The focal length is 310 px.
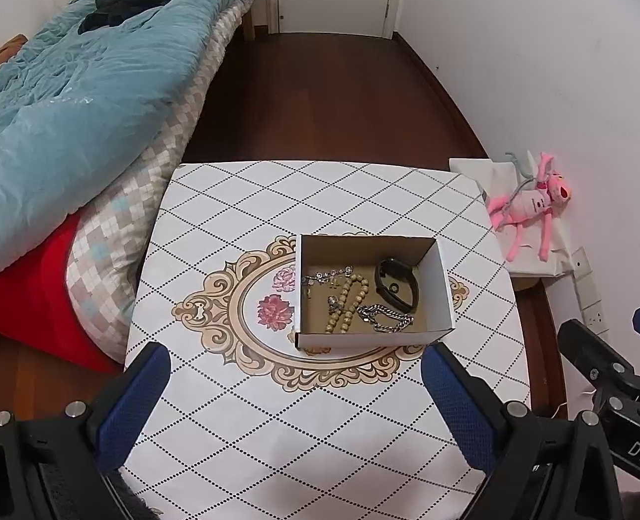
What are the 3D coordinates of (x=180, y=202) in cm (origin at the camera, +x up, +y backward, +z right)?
(9.4, -45.3, -22.6)

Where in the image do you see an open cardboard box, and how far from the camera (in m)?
(443, 288), 0.346 m

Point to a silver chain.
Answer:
(386, 318)

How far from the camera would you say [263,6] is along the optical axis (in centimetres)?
155.9

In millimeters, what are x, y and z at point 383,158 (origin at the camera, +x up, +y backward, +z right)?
(408, -1176, 261)

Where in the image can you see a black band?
[399,286]

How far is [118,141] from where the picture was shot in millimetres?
391

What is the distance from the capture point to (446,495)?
279 millimetres

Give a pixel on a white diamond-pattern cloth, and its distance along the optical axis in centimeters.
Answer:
(321,445), 31.0 centimeters

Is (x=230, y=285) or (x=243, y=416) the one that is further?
(x=230, y=285)

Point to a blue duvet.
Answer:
(43,127)

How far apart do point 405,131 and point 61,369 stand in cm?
166.5

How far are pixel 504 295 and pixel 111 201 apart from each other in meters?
0.651

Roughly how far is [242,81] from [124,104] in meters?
1.227

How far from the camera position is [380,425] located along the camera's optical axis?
32.5 centimetres

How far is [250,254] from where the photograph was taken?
419mm

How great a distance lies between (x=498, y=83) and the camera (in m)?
0.929

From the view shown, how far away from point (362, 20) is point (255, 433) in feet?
8.033

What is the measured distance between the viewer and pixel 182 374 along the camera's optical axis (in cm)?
33.2

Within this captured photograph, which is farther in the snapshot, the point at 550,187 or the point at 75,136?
the point at 550,187

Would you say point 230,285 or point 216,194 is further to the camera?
point 216,194

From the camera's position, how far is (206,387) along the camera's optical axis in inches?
12.93

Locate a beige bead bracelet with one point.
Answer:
(344, 298)
